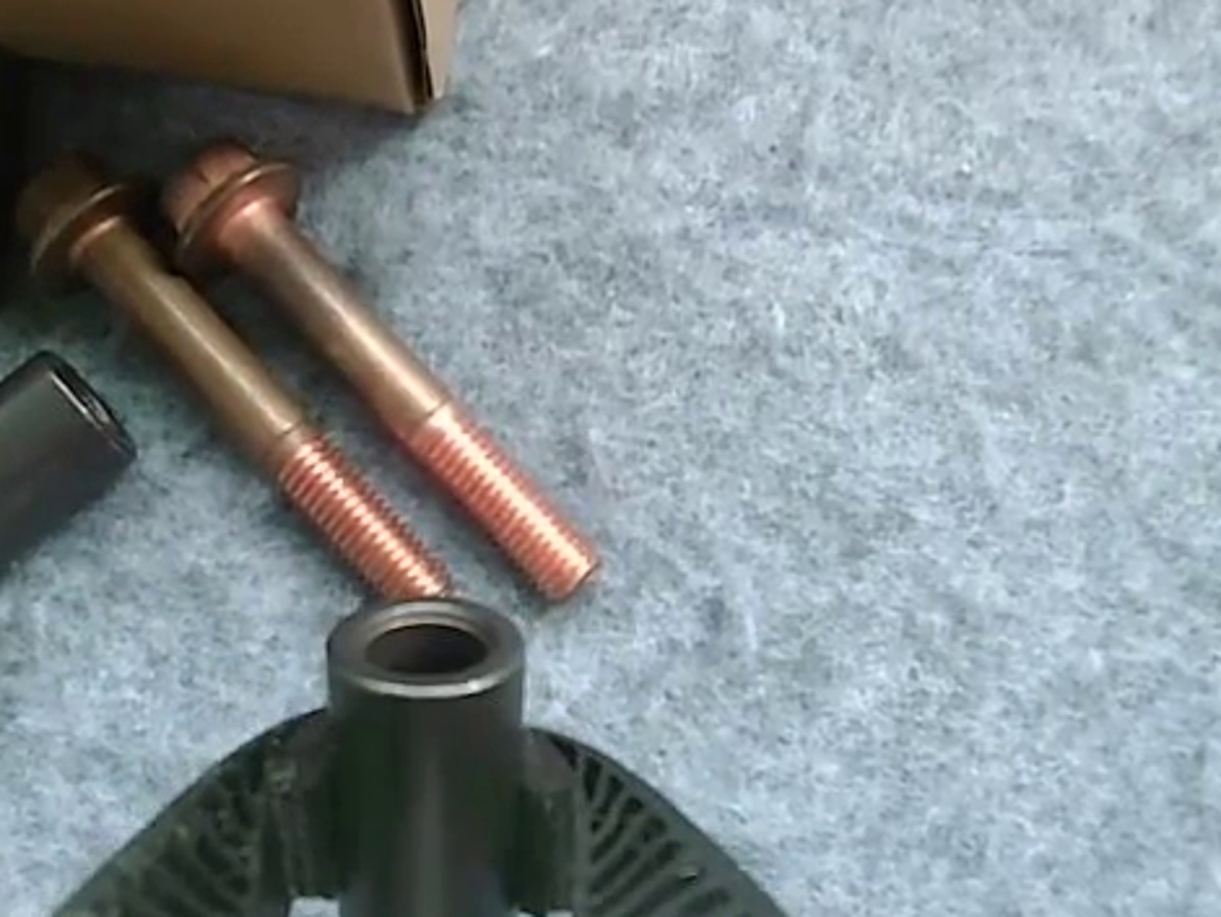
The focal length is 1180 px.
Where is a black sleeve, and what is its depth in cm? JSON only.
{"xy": [424, 723], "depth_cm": 10.5}
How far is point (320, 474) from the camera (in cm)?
15.1
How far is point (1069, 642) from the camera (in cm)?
15.6
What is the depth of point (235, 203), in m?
0.15
